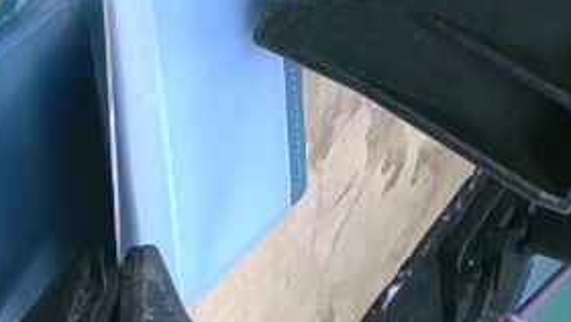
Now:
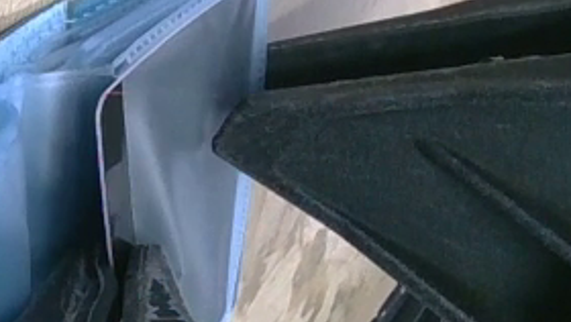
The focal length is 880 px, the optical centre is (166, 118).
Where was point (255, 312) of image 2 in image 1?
[331, 168]
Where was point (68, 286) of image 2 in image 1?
on the gripper
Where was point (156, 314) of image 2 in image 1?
on the gripper
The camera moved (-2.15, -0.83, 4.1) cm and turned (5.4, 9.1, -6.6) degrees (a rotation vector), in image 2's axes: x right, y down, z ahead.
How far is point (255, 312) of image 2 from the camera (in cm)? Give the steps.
Same point in image 1: (331, 168)
Lens distortion: small
With the camera's turn undone = (331, 168) rotated by (-5.4, -9.1, 6.6) degrees = (179, 261)
Parallax in x = 179 - 255 = -76 px
Pixels from centre = 179 - 166 = 13 px
Depth = (focal length · move right - pixels from centre · move ahead) / parallax = (880 · (-2.15) - 13 · 4.1) / (-76) = (-1892 - 53.3) / (-76) = -1945.3 / (-76) = 25.6 cm
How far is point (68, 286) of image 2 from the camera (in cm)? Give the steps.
Same point in image 1: it moves with the camera, so can't triangulate
Depth ≈ 12.0 cm
